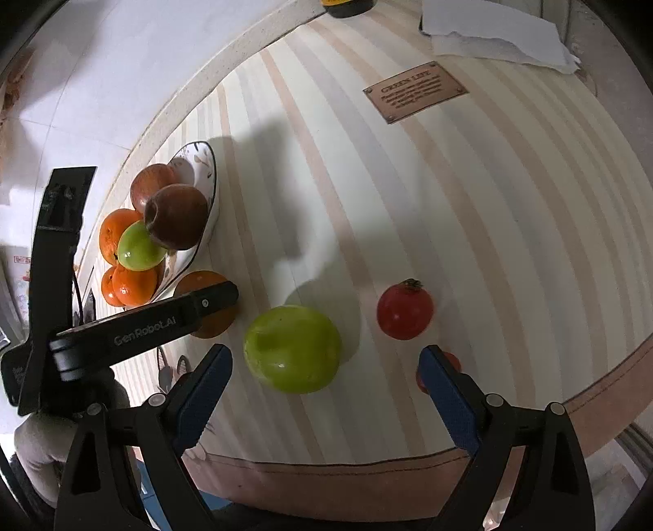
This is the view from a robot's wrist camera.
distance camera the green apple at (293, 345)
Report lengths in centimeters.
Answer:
Depth: 12.7 cm.
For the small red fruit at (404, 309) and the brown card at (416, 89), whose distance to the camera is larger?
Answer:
I'd go with the brown card.
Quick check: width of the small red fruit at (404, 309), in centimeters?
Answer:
I'd say 3.1 cm.
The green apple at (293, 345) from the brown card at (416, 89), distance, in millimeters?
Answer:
204 mm
